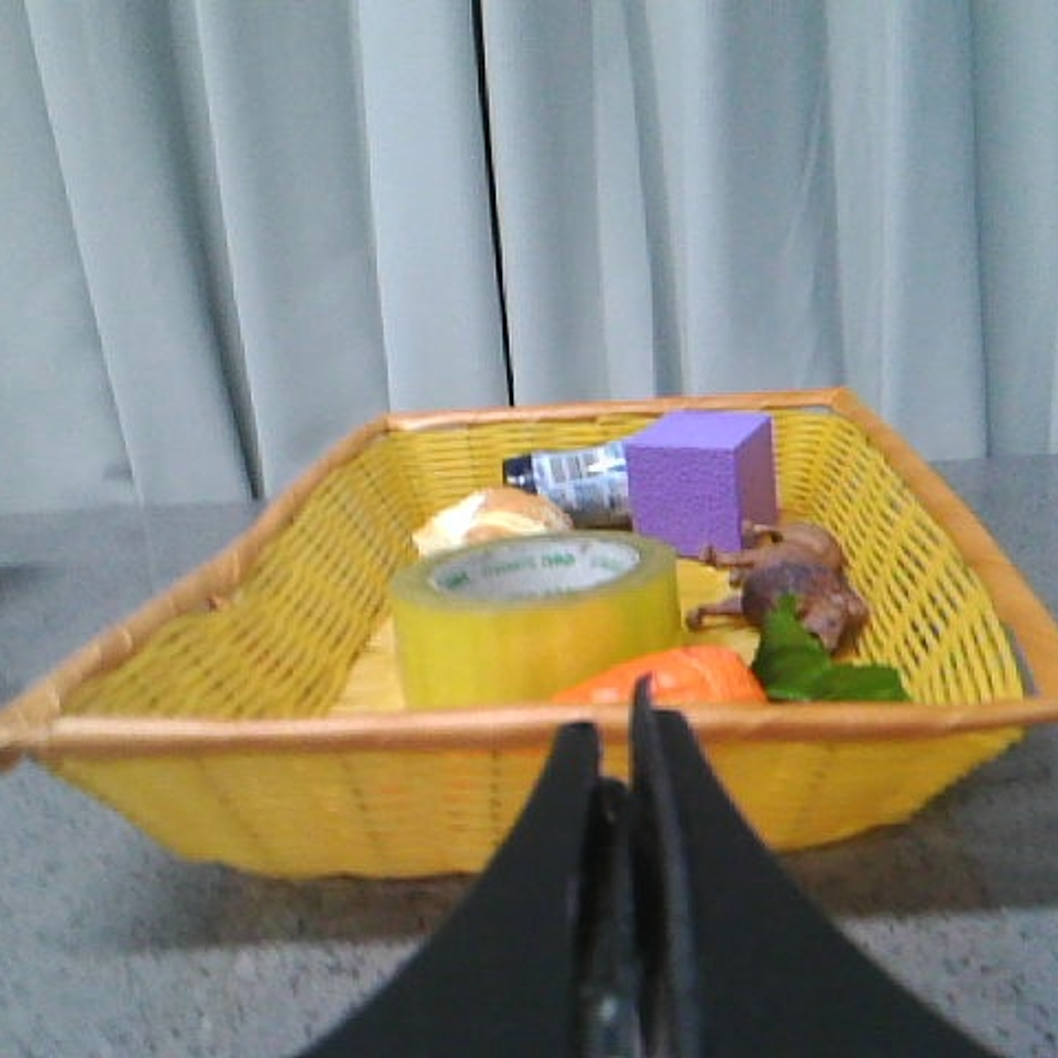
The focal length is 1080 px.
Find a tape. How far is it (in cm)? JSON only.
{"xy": [534, 611], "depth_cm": 36.7}
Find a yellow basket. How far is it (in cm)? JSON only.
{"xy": [190, 763], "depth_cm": 28.5}
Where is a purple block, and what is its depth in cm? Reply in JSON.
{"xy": [699, 479], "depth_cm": 53.6}
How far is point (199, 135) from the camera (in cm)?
74.8
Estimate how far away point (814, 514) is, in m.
0.592
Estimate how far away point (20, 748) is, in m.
0.277
